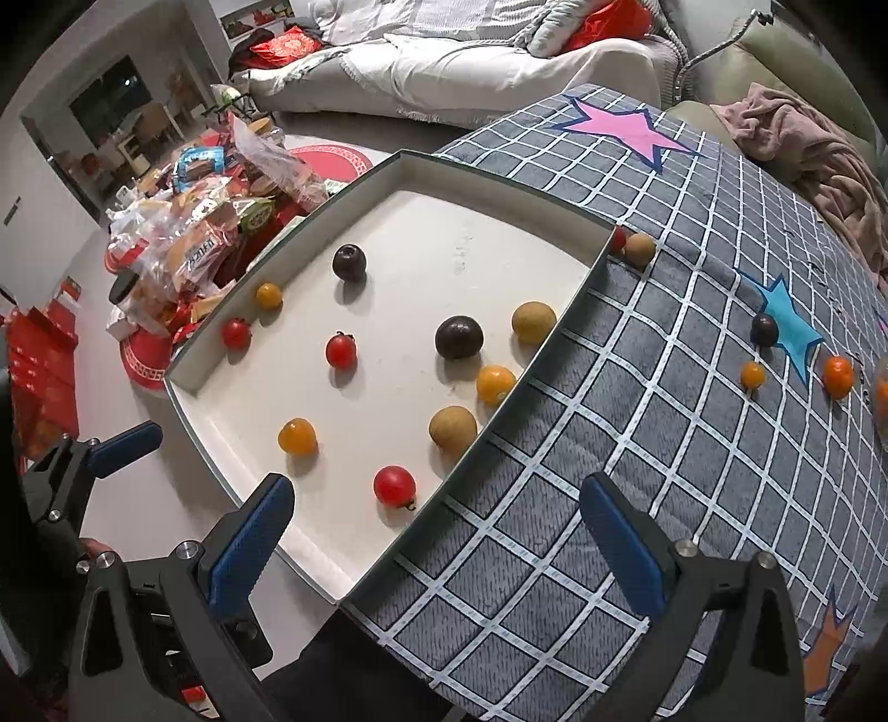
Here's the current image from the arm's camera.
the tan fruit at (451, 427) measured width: 2.4 centimeters
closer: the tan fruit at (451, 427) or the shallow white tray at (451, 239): The tan fruit
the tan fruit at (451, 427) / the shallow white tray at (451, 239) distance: 15.6 centimeters
